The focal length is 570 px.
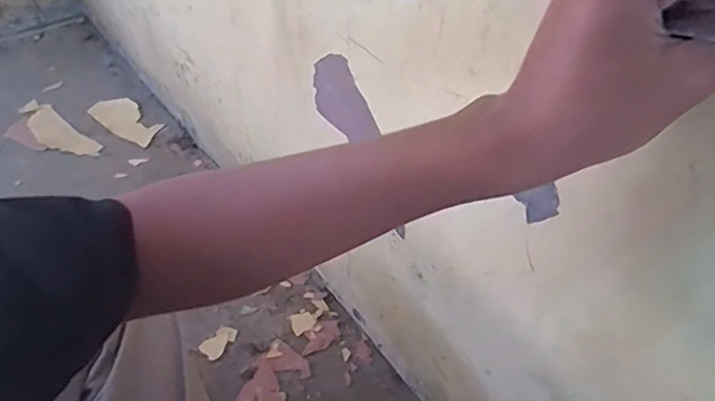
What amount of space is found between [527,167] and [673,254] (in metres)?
0.130

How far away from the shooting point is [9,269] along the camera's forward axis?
278 millimetres

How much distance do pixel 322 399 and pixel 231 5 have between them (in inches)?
19.90

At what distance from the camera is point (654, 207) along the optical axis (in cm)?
32.7

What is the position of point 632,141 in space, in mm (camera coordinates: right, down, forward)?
(120, -26, 249)

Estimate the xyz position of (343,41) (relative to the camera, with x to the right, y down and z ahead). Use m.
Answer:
(-0.012, -0.143, 0.512)

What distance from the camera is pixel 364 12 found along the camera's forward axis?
18.50 inches

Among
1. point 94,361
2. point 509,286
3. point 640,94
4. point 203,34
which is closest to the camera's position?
point 640,94

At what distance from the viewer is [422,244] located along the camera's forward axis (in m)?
0.563

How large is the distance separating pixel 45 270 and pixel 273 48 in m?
0.421

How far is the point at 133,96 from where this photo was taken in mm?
1243

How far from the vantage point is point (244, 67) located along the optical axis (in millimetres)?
748

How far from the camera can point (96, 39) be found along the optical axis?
136.8 cm

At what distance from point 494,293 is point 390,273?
179mm

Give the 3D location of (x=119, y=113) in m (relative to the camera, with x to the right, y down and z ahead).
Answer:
(-0.485, -0.178, 1.163)

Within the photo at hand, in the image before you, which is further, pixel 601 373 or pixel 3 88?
pixel 3 88

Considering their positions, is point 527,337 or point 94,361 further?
point 94,361

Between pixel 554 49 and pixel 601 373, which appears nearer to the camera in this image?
pixel 554 49

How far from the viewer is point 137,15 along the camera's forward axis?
102.6 cm

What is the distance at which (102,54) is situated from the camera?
129.7cm

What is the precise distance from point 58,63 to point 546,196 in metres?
1.299

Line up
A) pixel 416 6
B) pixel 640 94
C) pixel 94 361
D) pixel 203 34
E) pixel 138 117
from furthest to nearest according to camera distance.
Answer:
1. pixel 138 117
2. pixel 203 34
3. pixel 94 361
4. pixel 416 6
5. pixel 640 94

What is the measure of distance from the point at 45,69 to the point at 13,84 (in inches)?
2.92
